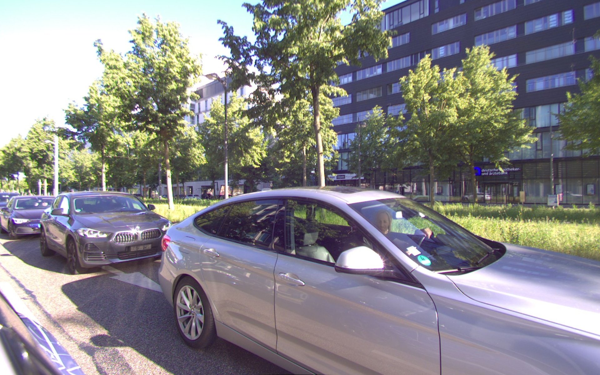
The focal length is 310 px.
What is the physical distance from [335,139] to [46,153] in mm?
32259

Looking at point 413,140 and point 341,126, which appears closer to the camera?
point 413,140

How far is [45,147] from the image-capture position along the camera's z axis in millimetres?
34524

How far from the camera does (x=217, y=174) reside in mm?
51314

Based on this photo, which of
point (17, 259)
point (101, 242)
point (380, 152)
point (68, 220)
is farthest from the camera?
point (380, 152)

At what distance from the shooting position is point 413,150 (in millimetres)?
18766

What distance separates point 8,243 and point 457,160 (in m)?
28.7

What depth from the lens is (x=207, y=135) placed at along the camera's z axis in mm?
31783

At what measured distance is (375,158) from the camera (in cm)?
3440

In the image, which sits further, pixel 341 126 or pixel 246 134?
pixel 341 126

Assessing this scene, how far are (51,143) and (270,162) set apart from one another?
25.4 meters

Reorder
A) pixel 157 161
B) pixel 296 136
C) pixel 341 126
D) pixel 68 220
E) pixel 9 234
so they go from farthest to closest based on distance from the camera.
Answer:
pixel 341 126
pixel 157 161
pixel 296 136
pixel 9 234
pixel 68 220

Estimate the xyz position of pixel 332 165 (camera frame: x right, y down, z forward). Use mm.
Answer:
(4577, -2554, 38432)

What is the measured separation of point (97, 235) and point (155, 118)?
446 inches

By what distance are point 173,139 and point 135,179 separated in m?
62.1

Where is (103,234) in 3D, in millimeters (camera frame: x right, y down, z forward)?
(-3450, 842, 5600)

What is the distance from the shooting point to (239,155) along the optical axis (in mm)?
30296

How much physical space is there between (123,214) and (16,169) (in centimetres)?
4896

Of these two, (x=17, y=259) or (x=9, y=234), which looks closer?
(x=17, y=259)

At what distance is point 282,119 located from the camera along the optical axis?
36.3ft

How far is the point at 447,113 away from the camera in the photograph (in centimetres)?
1891

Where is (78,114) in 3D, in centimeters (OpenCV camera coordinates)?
(-1506, -488, 2164)

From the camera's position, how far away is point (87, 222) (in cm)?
571
